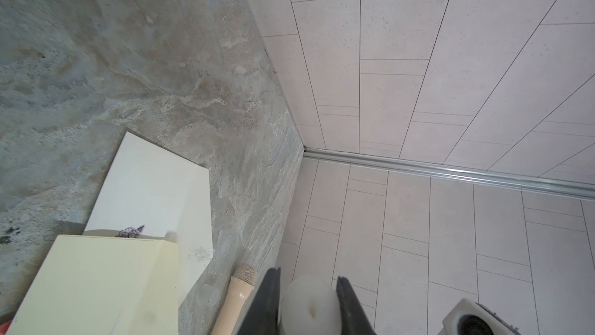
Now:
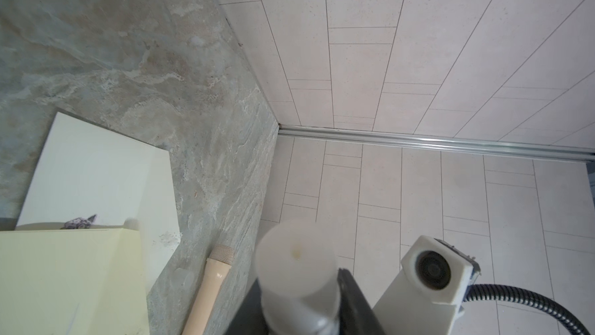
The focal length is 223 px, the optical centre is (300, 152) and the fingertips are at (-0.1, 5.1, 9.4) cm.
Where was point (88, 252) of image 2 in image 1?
[134, 260]
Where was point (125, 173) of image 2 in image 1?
[171, 188]
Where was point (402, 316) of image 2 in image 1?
out of view
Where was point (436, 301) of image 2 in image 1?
out of view
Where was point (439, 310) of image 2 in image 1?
out of view
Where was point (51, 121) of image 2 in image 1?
[120, 139]
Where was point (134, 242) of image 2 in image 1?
[172, 255]
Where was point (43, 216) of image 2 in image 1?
[105, 223]
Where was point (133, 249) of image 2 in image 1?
[170, 261]
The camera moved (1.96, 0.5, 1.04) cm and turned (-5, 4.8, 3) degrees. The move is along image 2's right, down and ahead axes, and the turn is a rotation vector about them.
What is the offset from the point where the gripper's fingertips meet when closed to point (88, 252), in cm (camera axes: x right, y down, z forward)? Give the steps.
Match in image 1: (134, 260)
Lens distortion: small
Without the rotation = (134, 260) rotated by (5, -4.8, -3) degrees = (116, 252)
Disparity in x = 116 - 88 = 28 px
Pixels from centre = 116 - 300 = -184 px
Depth = (focal length · move right - pixels from centre · move ahead) / disparity = (223 · 1.96 - (-184) · 1.04) / 28 = (437.08 - (-191.36)) / 28 = 628.44 / 28 = 22.4 cm
Right of the camera ≈ -21.3 cm
Down from the camera ≈ 9.2 cm
From the fingertips = (right, down, depth) - fingertips = (-21.3, 9.2, 22.4) - (-0.1, 5.1, 9.4) = (-21.2, 4.1, 13.0) cm
Would the fingertips close on that exact spot? no
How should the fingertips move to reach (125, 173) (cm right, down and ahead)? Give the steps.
Match in image 1: (171, 188)
Lens distortion: small
Without the rotation = (171, 188) rotated by (5, -4.8, -3) degrees = (148, 177)
Disparity in x = 148 - 125 = 23 px
Pixels from centre = 148 - 300 = -152 px
Depth = (focal length · move right - pixels from centre · move ahead) / disparity = (223 · 1.96 - (-152) · 1.04) / 23 = (437.08 - (-158.08)) / 23 = 595.16 / 23 = 25.9 cm
Right of the camera ≈ -20.2 cm
Down from the camera ≈ 2.2 cm
From the fingertips = (right, down, depth) - fingertips = (-20.2, 2.2, 25.9) - (-0.1, 5.1, 9.4) = (-20.1, -2.9, 16.5) cm
Would the fingertips close on that exact spot? no
